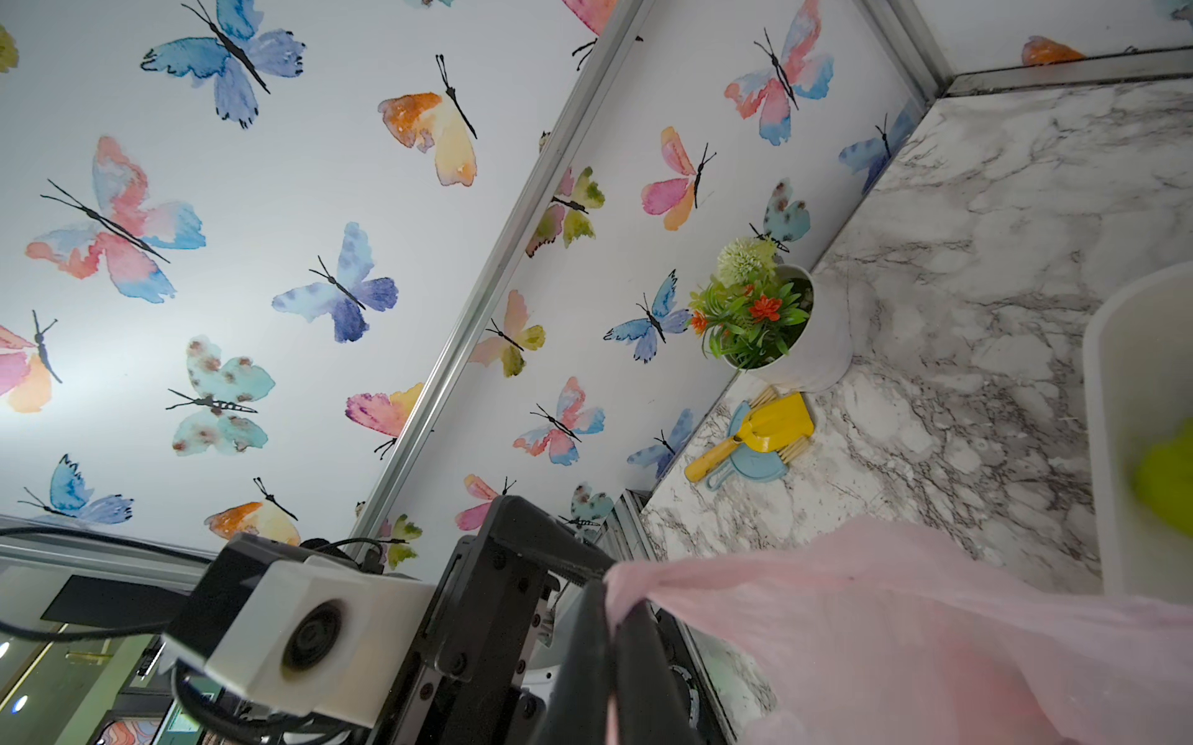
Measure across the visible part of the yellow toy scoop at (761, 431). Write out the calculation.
Real size: about 15.8 cm
Edge pixels: (699, 457), (808, 412)
Size in the image = sqrt((808 - 699)^2 + (457 - 412)^2) = 118 px
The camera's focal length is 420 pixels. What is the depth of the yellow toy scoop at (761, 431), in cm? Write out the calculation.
Distance = focal length * real size / size in the image = 420 * 15.8 / 118 = 56.2 cm
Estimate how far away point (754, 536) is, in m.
0.524
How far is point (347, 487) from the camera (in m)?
0.615
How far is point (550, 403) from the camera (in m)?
0.658
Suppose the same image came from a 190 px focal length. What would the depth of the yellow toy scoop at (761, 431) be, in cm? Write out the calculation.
Distance = focal length * real size / size in the image = 190 * 15.8 / 118 = 25.4 cm
